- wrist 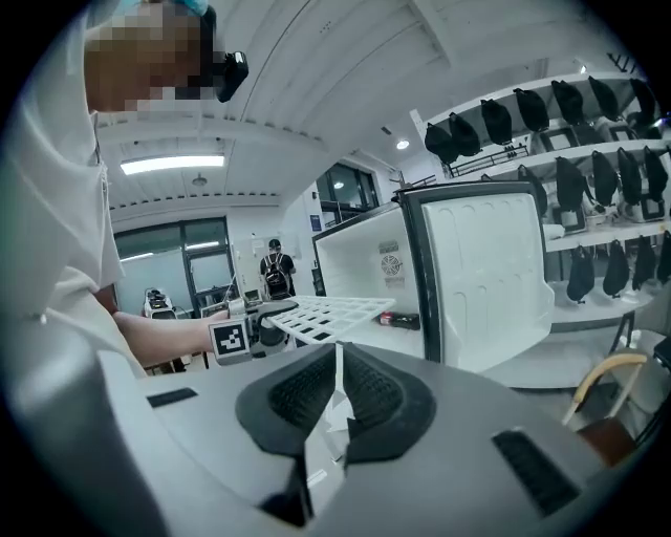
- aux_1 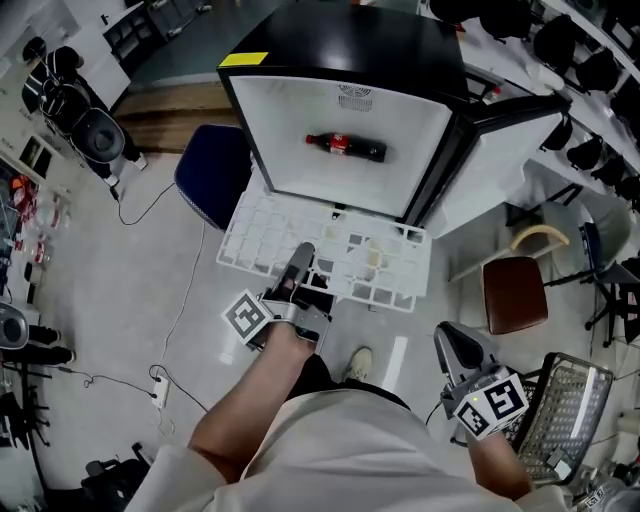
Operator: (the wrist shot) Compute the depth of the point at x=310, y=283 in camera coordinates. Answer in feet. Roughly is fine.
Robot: About 12 feet
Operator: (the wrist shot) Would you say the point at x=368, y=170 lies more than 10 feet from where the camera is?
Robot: Yes
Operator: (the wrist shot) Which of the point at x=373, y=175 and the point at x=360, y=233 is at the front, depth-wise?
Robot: The point at x=360, y=233
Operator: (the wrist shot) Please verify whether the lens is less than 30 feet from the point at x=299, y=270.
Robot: Yes
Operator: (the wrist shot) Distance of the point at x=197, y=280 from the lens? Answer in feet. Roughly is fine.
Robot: About 8 feet
